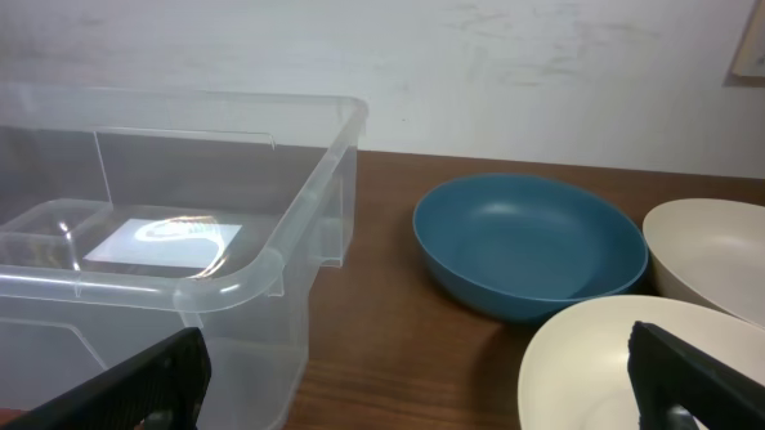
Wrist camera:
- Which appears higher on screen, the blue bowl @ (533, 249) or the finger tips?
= the blue bowl @ (533, 249)
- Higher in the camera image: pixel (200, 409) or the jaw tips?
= the jaw tips
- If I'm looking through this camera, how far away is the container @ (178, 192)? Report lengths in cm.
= 45.6
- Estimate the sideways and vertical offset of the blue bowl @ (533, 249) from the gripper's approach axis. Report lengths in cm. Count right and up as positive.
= (+12.3, -14.9)
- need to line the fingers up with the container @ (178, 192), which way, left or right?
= left
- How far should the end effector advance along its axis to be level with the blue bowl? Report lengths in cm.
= 28.6
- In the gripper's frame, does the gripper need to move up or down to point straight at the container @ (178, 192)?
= down
